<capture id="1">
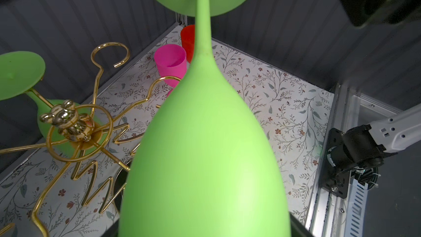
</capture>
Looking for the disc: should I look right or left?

left

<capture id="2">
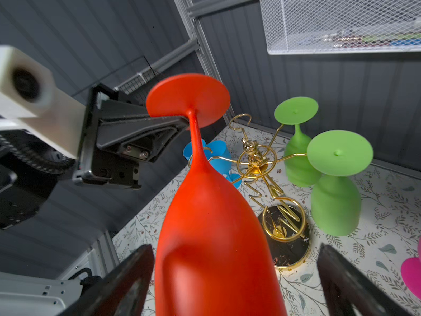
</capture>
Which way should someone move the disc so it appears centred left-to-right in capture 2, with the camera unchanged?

left

